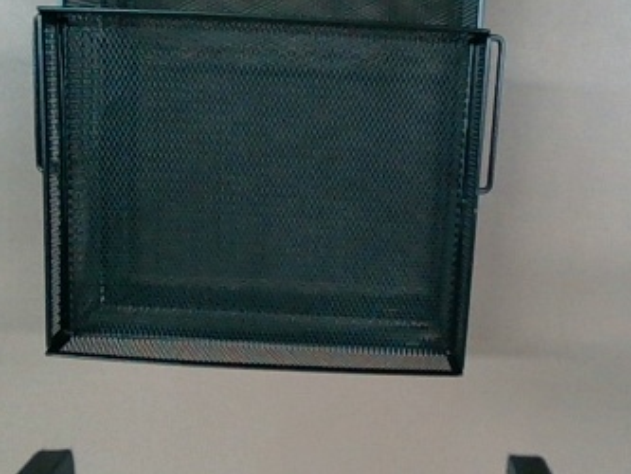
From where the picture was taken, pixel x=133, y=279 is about 57.2 centimeters away.
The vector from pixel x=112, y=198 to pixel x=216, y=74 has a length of 11.9 centimeters.
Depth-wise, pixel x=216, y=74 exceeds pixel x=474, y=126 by 11.9 centimeters.
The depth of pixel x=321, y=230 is 56.2 centimeters.
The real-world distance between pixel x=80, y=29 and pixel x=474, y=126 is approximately 23.3 centimeters.
